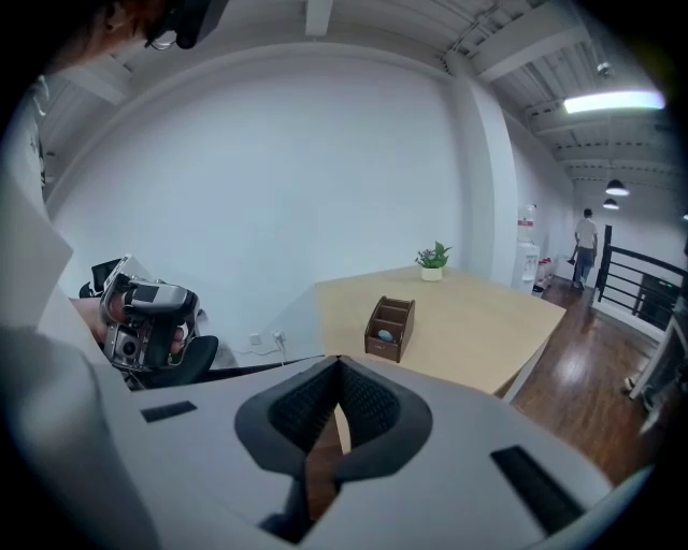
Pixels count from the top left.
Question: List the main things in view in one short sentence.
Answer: A table with a potted plant and a brown organizer, a gripper, a handheld device, a water dispenser, a railing and a person walking.

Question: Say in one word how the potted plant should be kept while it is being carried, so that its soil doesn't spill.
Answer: Upright

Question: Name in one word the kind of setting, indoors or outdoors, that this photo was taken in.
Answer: Indoors

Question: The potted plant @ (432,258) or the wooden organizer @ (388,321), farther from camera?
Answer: The potted plant

